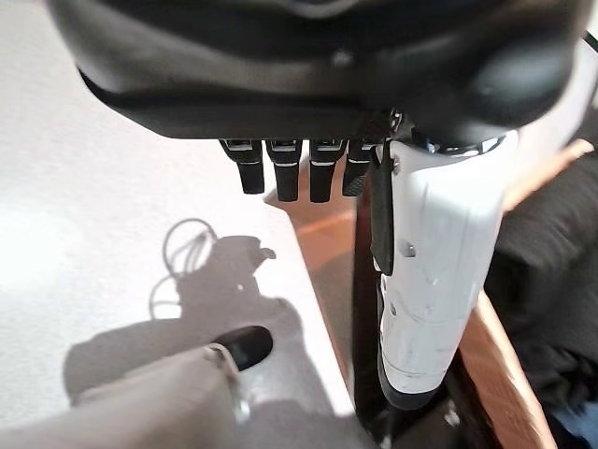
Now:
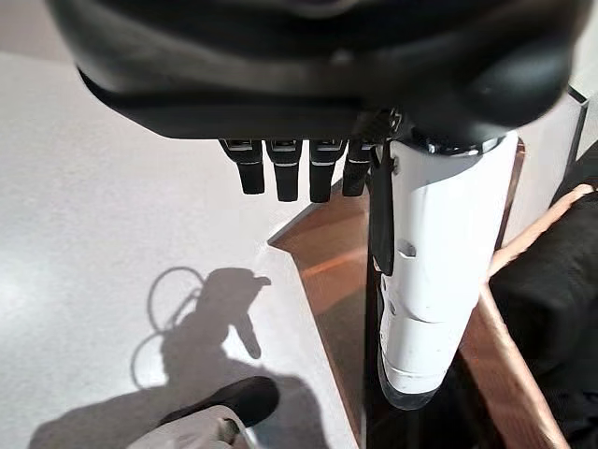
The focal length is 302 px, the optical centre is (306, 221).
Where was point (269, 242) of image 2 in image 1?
[265, 200]
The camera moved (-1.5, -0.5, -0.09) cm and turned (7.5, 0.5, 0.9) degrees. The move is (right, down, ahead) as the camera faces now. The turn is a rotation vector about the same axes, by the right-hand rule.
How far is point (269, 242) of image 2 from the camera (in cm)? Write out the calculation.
In image 1: (265, 200)
Lens distortion: small
With the camera's turn undone = (265, 200) rotated by (-7.5, -0.5, -0.9) degrees = (262, 240)
Parallax in x = 262 - 269 = -7 px, too small to triangulate
Estimated depth ≈ 66.6 cm
